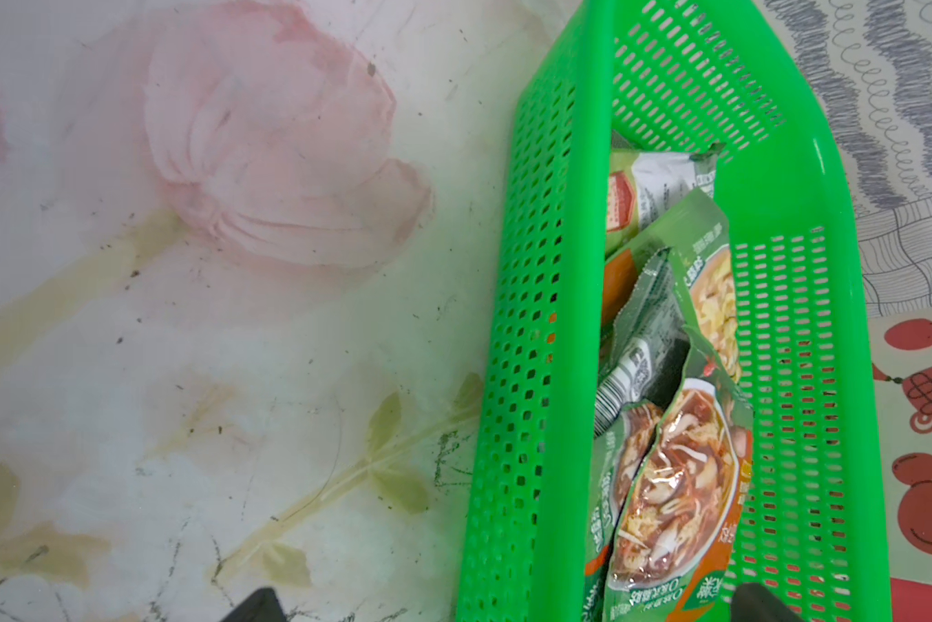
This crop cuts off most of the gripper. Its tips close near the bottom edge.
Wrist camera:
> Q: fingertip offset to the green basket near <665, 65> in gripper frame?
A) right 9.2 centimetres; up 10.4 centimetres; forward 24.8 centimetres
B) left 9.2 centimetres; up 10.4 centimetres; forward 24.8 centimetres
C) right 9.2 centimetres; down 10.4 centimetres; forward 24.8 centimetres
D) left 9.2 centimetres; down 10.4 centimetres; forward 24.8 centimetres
A) right 9.2 centimetres; up 10.4 centimetres; forward 24.8 centimetres
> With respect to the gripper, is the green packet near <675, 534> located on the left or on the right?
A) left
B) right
B) right
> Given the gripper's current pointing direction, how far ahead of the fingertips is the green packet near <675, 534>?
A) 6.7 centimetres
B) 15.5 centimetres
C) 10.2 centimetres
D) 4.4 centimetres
C) 10.2 centimetres
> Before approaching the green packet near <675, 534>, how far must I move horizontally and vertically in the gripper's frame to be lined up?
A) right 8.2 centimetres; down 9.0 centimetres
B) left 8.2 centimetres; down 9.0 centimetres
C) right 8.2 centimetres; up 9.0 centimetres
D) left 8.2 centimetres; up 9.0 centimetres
A) right 8.2 centimetres; down 9.0 centimetres
